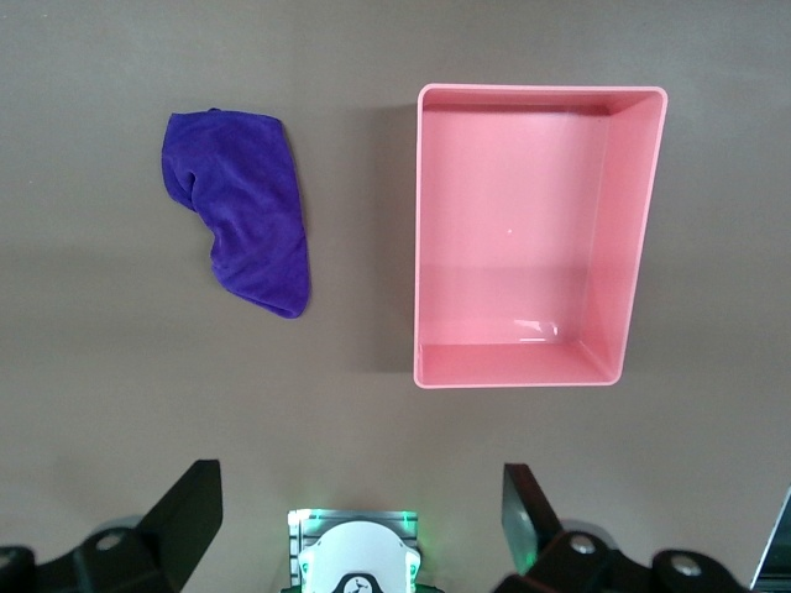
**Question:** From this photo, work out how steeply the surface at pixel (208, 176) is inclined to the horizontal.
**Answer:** ~12 degrees

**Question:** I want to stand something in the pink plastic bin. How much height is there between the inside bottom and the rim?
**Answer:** ~3.9 inches

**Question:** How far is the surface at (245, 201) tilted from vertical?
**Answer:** ~78 degrees

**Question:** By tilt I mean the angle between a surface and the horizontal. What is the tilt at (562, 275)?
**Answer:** ~0 degrees

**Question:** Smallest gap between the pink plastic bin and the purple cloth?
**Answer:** ~5.1 inches

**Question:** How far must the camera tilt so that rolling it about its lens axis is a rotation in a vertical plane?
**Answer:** ~71 degrees

